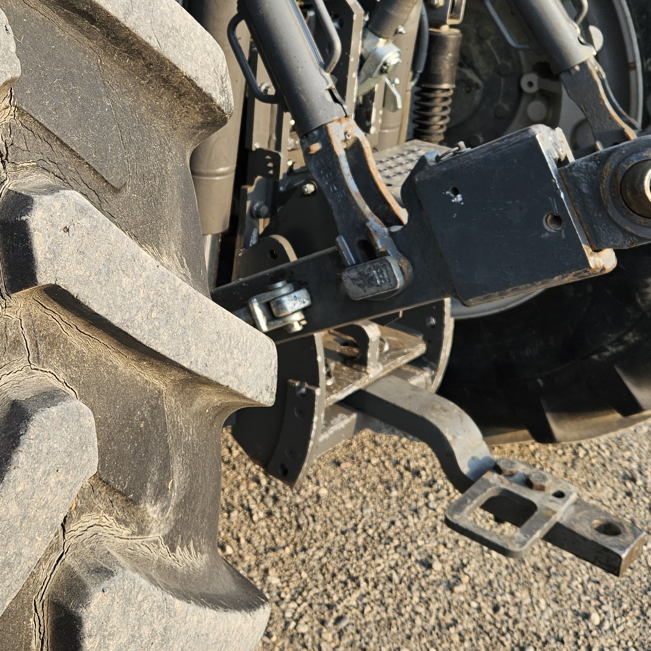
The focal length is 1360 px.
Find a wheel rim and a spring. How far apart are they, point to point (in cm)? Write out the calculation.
Wheel rim: at (613, 30), depth ≈ 271.4 cm
Spring: at (436, 86), depth ≈ 282.0 cm
Gap across the image ≈ 34.9 cm
Depth gap = 282.0 − 271.4 = 10.6 cm
Total distance = √(gap across the image² + depth gap²) = √(34.9² + 10.6²) = 36.5 cm
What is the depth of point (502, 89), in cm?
298.0
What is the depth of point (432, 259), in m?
1.999
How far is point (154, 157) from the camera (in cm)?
154.9
